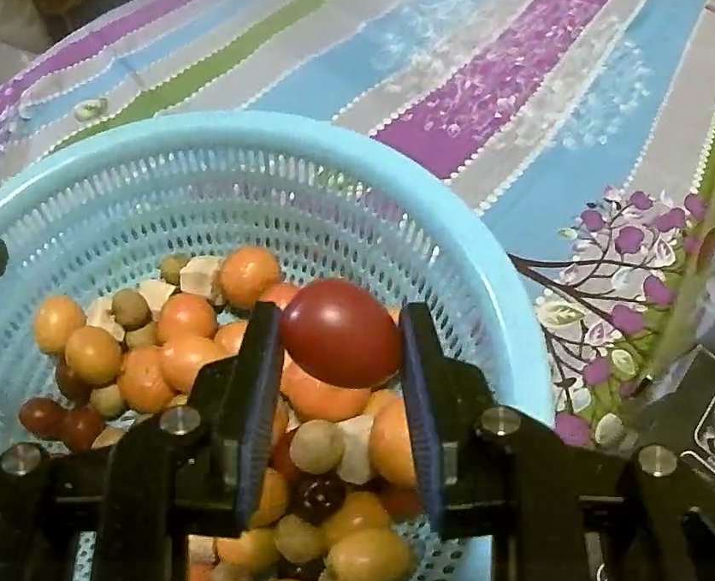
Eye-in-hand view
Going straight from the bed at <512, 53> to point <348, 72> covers 16 cm.
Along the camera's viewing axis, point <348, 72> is 46 cm out.
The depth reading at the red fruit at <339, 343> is 11 cm.
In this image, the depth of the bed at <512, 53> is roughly 46 cm.
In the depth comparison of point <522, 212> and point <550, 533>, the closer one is point <550, 533>.
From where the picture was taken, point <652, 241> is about 34 cm away.
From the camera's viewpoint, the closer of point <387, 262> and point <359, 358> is point <359, 358>.
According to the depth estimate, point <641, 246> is 34 cm from the camera.
